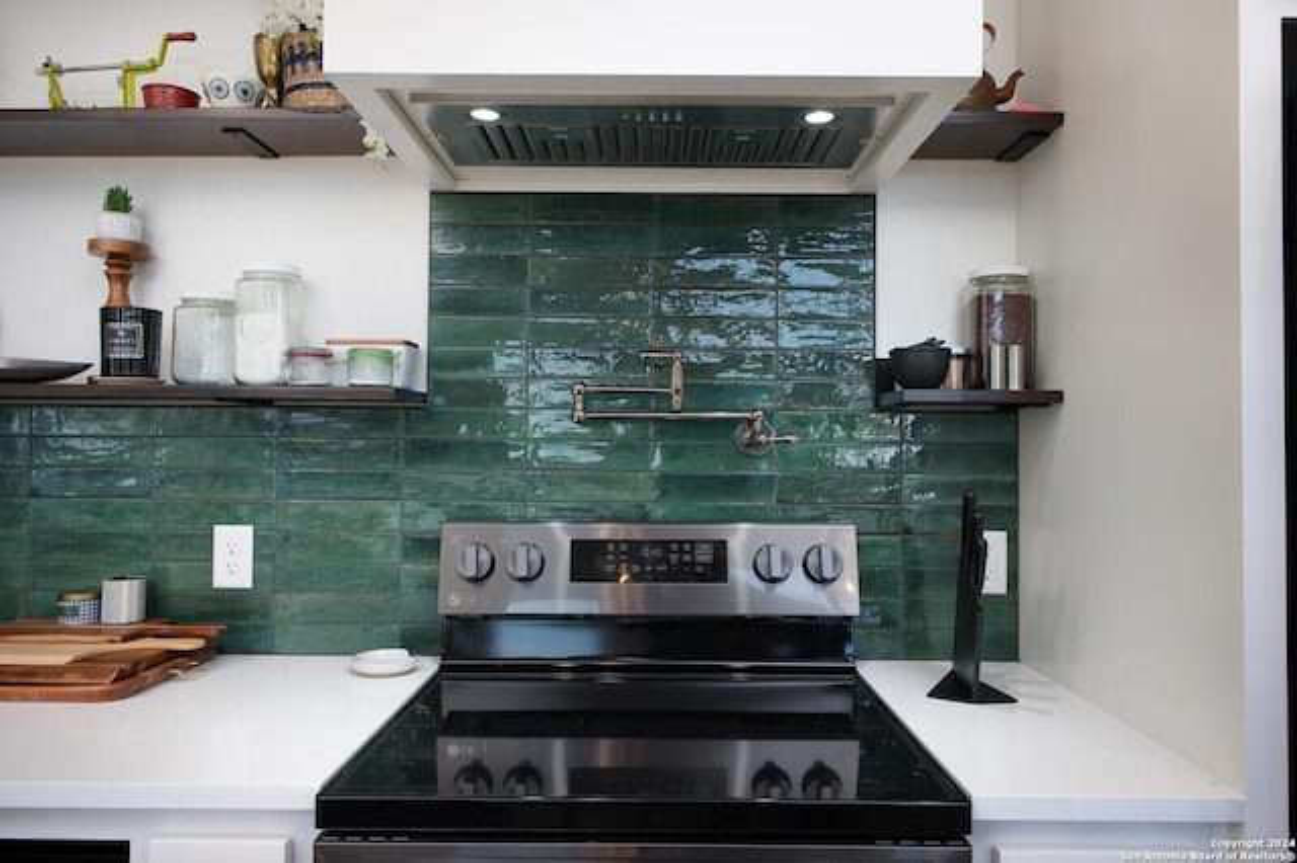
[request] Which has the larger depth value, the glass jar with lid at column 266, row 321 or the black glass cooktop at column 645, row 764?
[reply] The glass jar with lid
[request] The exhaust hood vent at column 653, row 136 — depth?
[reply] Roughly 2.04 metres
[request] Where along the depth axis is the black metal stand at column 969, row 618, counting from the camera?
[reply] Roughly 2.03 metres
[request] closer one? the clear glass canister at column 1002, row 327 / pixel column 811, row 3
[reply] Pixel column 811, row 3
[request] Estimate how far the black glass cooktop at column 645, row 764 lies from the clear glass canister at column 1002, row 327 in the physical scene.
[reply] Roughly 0.96 metres
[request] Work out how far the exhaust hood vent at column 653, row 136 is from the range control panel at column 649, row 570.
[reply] Roughly 0.71 metres
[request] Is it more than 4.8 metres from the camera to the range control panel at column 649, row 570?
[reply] No
